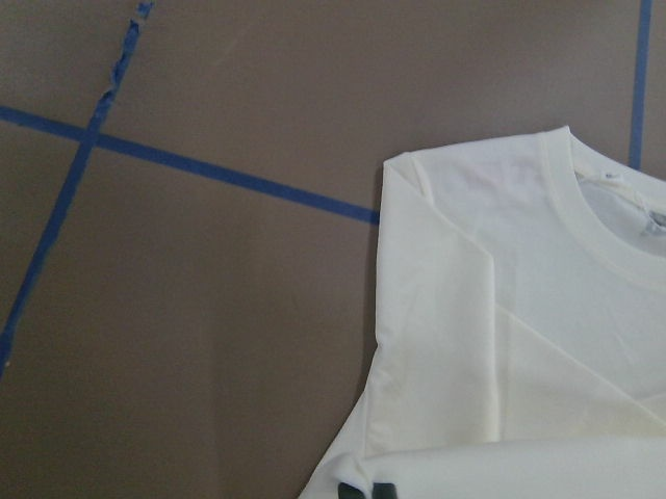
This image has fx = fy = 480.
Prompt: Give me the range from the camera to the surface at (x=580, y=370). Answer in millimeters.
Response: 332 millimeters

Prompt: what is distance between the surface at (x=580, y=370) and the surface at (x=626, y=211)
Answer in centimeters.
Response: 12.9 centimeters

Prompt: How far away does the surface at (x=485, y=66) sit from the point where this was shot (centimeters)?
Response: 38.6 centimeters

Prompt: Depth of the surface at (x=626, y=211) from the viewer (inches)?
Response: 14.4 inches

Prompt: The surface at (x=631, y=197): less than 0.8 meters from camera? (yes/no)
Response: yes

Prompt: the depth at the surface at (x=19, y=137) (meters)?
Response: 0.332 meters

